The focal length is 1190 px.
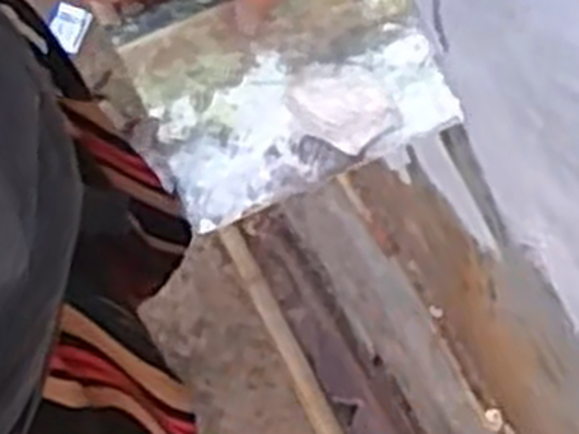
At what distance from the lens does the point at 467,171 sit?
923mm

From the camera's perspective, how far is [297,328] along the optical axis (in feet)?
4.52

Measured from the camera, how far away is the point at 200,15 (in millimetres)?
471

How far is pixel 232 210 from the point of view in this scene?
1.569 feet

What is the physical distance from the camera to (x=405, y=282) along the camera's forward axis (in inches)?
52.84

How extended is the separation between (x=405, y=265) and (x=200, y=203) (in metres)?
0.91

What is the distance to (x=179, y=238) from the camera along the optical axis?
4.302 ft

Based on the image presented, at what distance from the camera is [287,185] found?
0.48 metres

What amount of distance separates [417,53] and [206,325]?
94.4cm

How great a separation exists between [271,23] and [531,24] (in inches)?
9.06

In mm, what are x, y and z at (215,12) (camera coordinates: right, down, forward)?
(-29, -81, 471)

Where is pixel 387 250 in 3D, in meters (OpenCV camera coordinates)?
(0.112, 0.038, 1.359)

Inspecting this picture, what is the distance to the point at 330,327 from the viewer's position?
4.486 feet

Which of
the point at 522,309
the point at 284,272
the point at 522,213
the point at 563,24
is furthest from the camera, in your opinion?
the point at 284,272

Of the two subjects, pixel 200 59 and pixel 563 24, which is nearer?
pixel 200 59

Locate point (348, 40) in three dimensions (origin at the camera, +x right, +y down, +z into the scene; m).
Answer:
(0.024, -0.072, 0.481)

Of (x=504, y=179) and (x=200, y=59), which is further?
(x=504, y=179)

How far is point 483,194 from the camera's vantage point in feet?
3.03

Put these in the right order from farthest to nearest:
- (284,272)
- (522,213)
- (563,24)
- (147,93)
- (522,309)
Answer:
1. (284,272)
2. (522,309)
3. (522,213)
4. (563,24)
5. (147,93)

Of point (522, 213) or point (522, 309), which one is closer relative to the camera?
point (522, 213)

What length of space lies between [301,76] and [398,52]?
1.68 inches

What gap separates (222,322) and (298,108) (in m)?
0.94

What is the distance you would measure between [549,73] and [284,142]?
237 millimetres
